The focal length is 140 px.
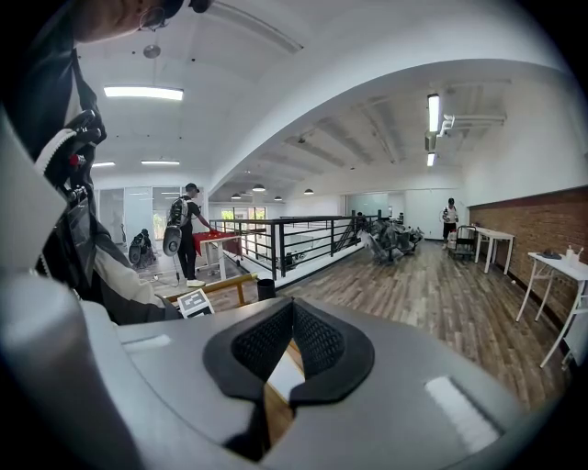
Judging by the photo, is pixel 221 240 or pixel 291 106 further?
pixel 221 240

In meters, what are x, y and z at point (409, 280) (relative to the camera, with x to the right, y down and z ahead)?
(1.863, 0.830, 1.813)

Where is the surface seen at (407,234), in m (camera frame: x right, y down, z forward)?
(2.725, 0.119, 2.828)

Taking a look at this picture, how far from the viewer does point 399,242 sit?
2997 mm

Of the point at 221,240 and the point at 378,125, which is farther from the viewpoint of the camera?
the point at 378,125

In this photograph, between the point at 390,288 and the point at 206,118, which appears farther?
the point at 206,118

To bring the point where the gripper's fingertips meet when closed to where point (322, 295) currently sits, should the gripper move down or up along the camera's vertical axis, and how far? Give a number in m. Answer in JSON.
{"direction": "down", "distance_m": 0.826}

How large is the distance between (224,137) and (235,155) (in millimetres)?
1382

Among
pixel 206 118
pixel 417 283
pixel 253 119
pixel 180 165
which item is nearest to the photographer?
pixel 417 283

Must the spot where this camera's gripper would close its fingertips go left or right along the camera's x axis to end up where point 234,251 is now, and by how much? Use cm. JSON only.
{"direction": "left", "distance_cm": 95.9}

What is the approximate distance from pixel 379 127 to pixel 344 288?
13.004ft

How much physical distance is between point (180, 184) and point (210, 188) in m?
1.239

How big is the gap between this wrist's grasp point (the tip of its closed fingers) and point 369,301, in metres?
1.858

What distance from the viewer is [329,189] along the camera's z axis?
581.7 centimetres

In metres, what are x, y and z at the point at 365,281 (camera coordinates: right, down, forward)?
(1.129, 0.834, 2.020)

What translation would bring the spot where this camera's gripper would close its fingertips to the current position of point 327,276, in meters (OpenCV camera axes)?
(0.567, 0.761, 2.183)

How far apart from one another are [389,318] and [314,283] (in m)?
1.168

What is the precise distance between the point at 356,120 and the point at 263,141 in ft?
8.904

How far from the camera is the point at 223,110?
8.203 ft

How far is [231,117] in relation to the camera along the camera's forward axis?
277.5 centimetres

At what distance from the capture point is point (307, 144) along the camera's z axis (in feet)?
14.147

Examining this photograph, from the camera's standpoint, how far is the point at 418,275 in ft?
6.221

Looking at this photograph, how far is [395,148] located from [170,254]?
651.2 centimetres

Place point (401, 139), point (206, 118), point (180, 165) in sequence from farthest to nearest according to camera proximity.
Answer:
point (180, 165)
point (401, 139)
point (206, 118)

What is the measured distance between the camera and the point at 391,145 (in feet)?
11.772

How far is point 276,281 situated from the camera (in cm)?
199.4

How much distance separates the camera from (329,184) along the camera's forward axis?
5.842 metres
